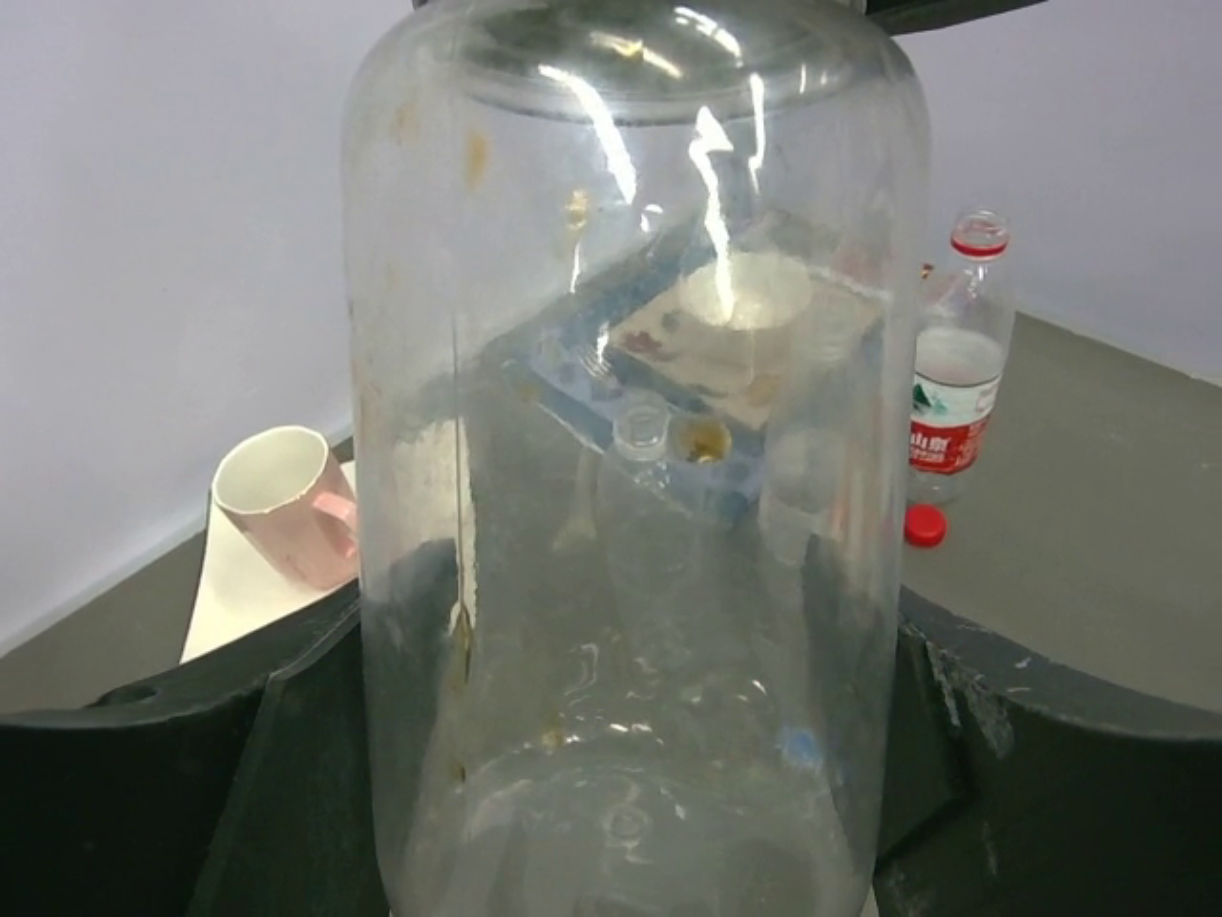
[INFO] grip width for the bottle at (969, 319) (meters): 0.053
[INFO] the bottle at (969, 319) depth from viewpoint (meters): 0.457
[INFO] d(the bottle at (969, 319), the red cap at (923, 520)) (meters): 0.160
